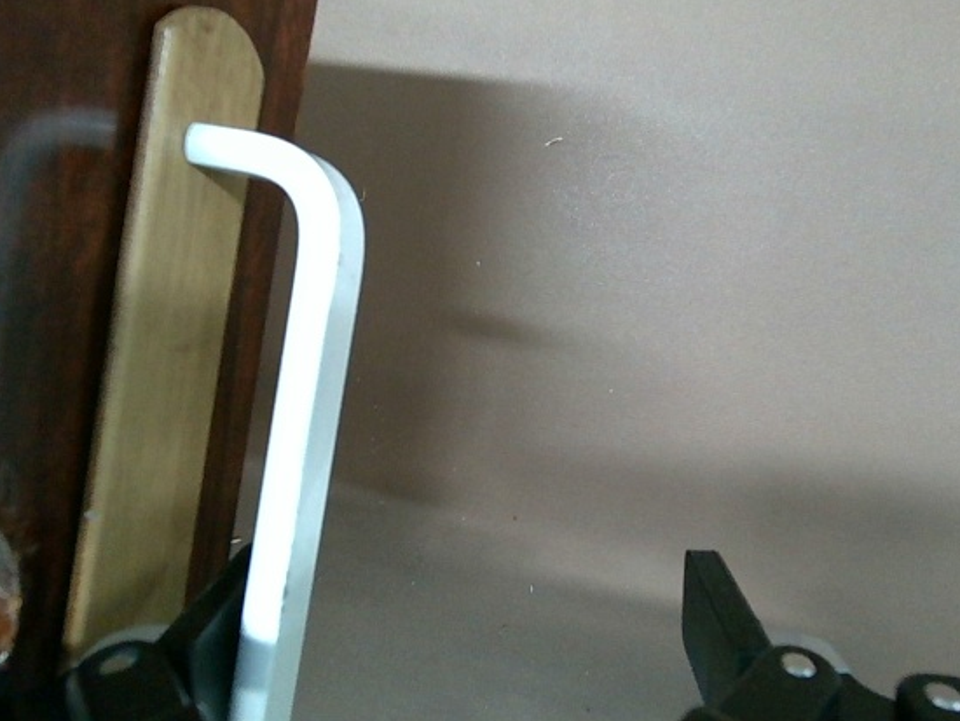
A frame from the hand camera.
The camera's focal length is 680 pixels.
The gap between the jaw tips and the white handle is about 0.100 m.
